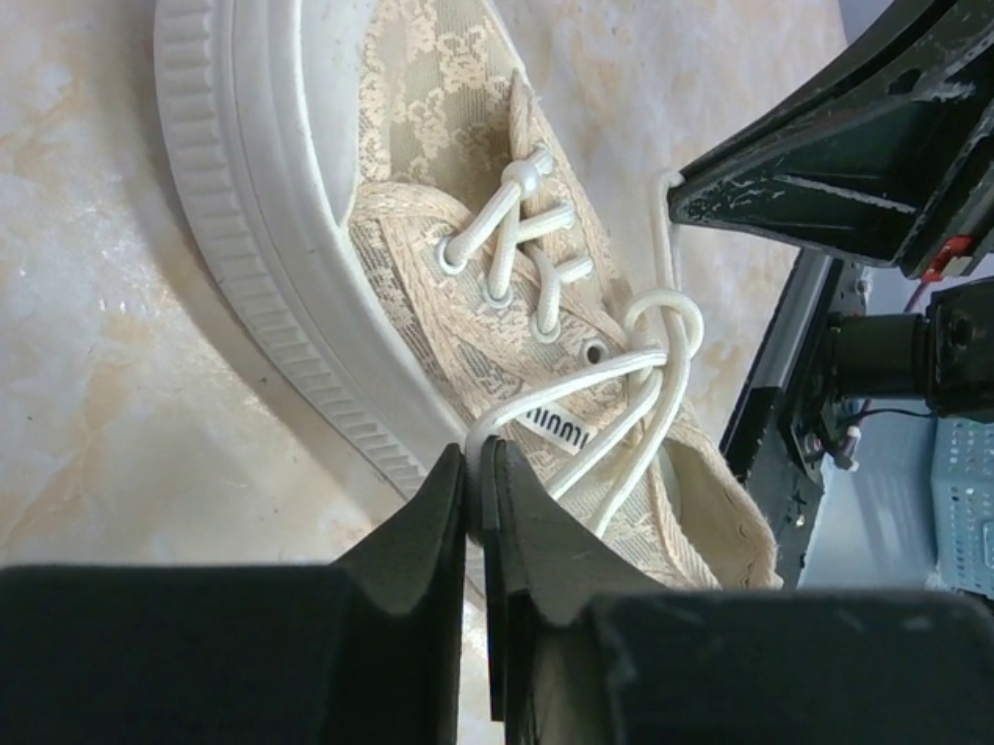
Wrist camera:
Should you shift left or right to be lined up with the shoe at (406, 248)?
I'm going with left.
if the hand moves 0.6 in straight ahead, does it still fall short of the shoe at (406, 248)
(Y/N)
Y
